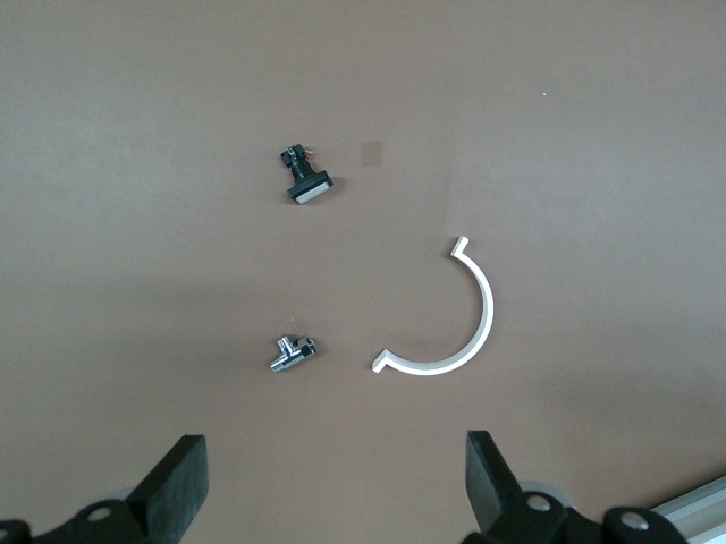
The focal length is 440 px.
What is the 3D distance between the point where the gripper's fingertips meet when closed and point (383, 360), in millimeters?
375

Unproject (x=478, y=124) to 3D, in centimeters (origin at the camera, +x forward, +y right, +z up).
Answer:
(51.7, 13.2, 18.1)

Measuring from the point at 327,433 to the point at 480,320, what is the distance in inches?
9.52

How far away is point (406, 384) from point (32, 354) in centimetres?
47.9

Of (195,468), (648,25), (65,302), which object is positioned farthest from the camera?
(65,302)

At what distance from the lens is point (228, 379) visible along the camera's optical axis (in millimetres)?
556

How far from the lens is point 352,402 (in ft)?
1.827

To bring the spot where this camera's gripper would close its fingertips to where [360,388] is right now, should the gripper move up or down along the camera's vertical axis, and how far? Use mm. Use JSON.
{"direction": "down", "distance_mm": 78}

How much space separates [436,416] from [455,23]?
475 mm

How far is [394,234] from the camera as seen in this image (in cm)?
53.3

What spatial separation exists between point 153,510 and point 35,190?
1.871ft

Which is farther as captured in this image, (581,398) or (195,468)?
(581,398)

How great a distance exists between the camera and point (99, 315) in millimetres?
549

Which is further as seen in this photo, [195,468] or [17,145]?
[17,145]

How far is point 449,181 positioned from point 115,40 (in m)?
0.428

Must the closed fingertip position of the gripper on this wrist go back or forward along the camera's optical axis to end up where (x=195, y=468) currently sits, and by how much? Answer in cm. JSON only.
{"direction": "back", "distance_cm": 2.3}

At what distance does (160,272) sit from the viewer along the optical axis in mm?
542

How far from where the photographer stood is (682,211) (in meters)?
0.525

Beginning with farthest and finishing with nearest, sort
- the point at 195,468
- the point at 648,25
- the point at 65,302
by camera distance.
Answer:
the point at 65,302 > the point at 648,25 > the point at 195,468

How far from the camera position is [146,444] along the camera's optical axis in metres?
0.567

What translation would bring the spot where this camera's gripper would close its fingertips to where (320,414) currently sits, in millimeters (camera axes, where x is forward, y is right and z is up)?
(395, -48, -113)

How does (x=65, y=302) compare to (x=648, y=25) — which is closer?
(x=648, y=25)

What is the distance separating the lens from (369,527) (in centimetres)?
57.6

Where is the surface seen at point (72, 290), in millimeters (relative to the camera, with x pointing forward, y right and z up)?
(546, -369, -17)

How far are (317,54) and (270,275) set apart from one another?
0.876ft

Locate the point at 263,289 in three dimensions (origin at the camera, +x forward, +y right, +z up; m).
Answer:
(0.542, -0.127, -0.016)

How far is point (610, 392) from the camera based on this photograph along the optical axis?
1.809ft
